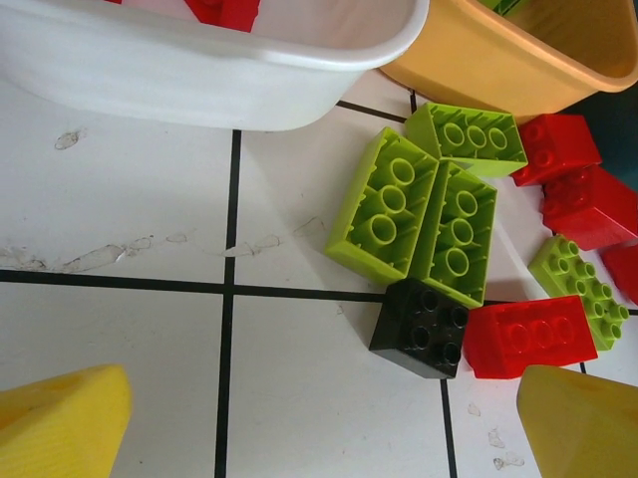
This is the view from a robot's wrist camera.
> which one closer to gripper, the orange tray at pixel (518, 60) or the white tray at pixel (199, 70)?
The white tray
> The red brick at pixel (626, 271) is to the right of the end effector, true?
Yes
> How far ahead, along the approach direction, is the red brick at pixel (626, 271) from the gripper fingers? Roughly is fine.
143 mm
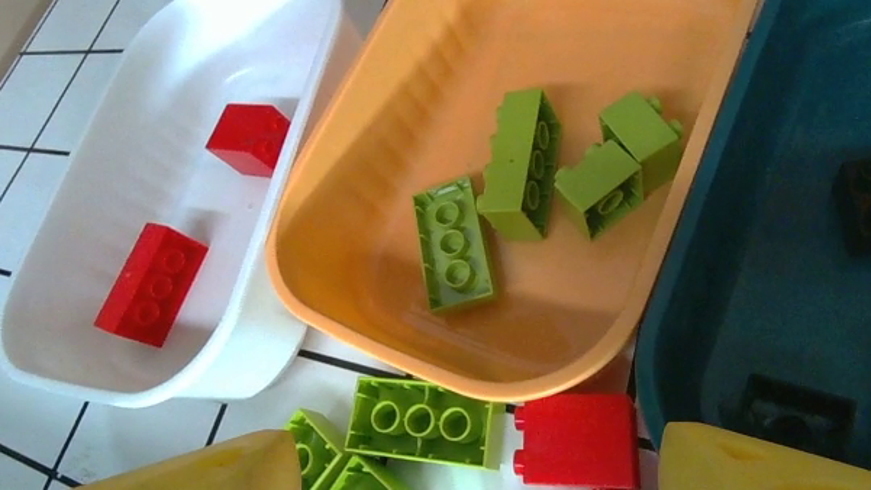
> which one closer to gripper, the white tray at pixel (276, 321) or the orange tray at pixel (435, 23)?
The white tray
> The teal tray at pixel (754, 226) is to the right of the end effector, true?
Yes
> How far ahead, along the approach direction, is the teal tray at pixel (754, 226) from the gripper fingers? Roughly is fine.
147 mm
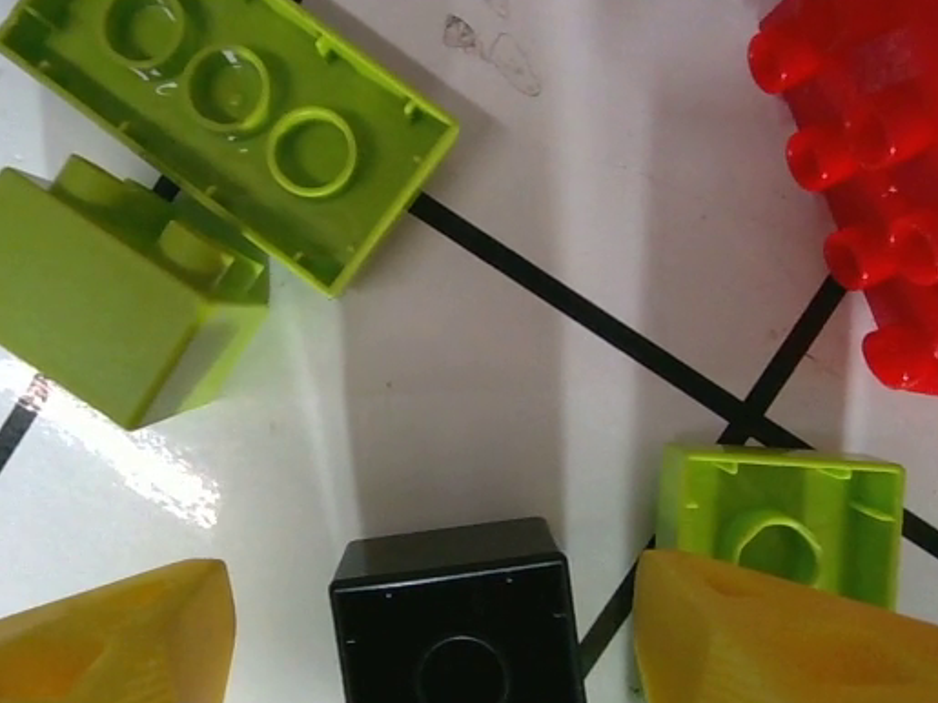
> which one closer to gripper, the small black brick at pixel (461, 651) or the red brick at pixel (898, 213)?
The small black brick
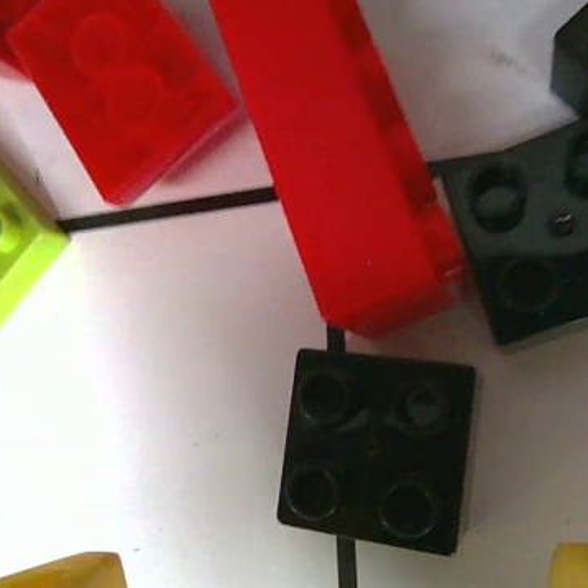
> which one closer to gripper, the long red brick at pixel (334, 158) or the black square brick at pixel (378, 450)?
The black square brick
